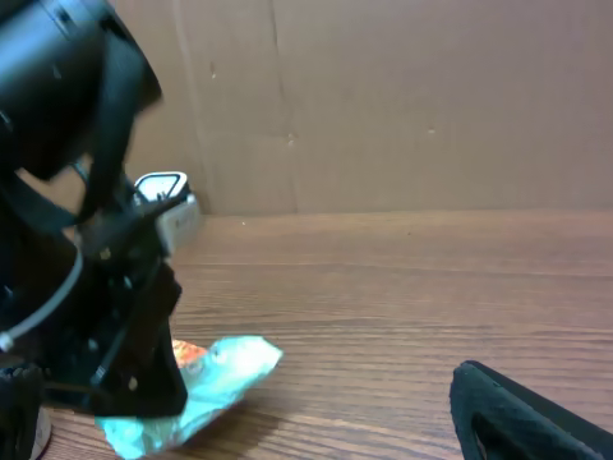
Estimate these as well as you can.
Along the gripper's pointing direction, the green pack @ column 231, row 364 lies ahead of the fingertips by 15.0 centimeters.
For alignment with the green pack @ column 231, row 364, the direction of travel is left.
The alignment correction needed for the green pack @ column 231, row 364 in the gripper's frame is 1.7 centimeters left and 13.4 centimeters down.
